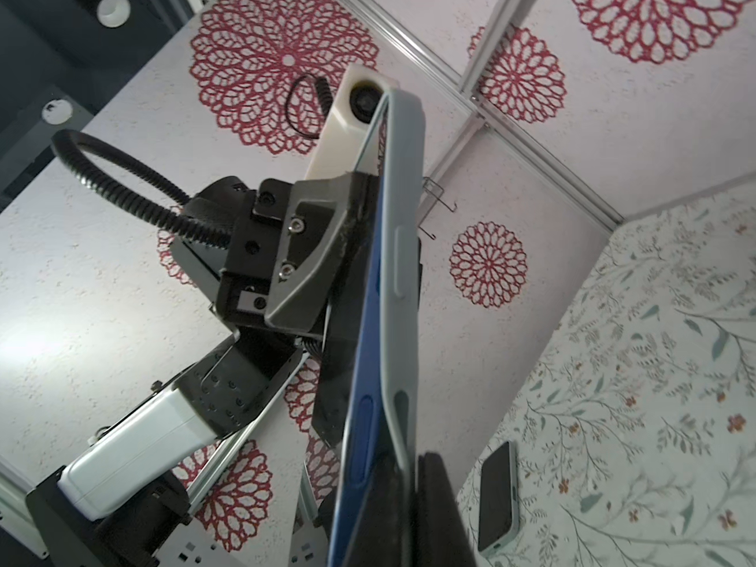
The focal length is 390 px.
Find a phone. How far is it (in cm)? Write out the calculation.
Pixel: (497, 527)
Edges: (497, 549), (501, 445)
Span in pixels = √((501 - 497)² + (549 - 445)²) = 104 px
Real span ≈ 14.3 cm
Distance from the camera = focal length · real span / span in pixels = 390 · 14.3 / 104 = 53.6 cm
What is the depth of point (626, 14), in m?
0.521
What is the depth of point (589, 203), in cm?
84.0
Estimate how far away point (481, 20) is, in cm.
67.8
